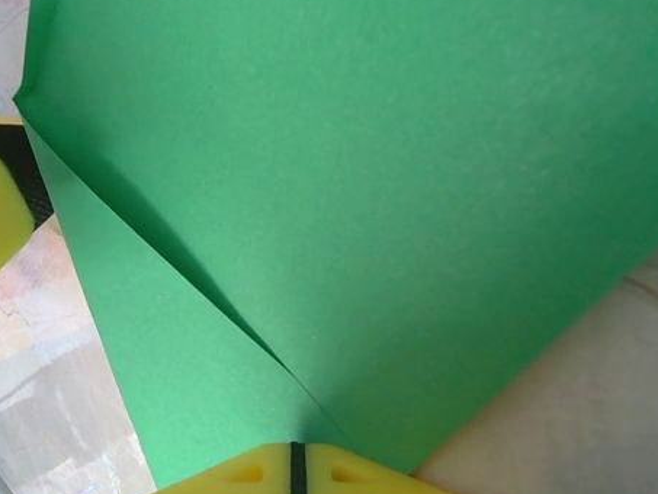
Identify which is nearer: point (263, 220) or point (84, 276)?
point (263, 220)

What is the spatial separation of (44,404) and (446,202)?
0.191 metres

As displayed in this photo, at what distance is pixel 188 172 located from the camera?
88 millimetres

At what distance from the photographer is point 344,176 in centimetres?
6.9

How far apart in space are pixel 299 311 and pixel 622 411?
41 millimetres

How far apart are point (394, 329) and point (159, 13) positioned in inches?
2.21

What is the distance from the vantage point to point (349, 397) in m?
0.080

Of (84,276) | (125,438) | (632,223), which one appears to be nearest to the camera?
(632,223)

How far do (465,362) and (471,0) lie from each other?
38 mm

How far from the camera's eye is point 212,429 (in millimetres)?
107

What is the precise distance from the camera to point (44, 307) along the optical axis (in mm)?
167

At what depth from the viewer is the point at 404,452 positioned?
77mm

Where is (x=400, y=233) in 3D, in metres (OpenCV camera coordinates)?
(0.008, -0.002, 0.066)

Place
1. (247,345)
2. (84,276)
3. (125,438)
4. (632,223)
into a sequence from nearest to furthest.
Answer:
(632,223)
(247,345)
(84,276)
(125,438)

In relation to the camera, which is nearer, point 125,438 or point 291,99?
point 291,99

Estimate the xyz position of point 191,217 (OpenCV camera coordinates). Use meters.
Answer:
(-0.022, -0.005, 0.091)

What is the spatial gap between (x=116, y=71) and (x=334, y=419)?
0.066 metres

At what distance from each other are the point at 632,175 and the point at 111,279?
9.7 cm

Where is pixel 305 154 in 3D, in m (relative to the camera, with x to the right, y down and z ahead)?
(-0.003, -0.012, 0.072)

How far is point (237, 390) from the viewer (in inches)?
3.83

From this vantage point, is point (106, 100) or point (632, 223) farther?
point (106, 100)

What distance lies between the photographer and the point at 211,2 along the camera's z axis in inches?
2.95

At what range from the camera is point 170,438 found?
0.119 m
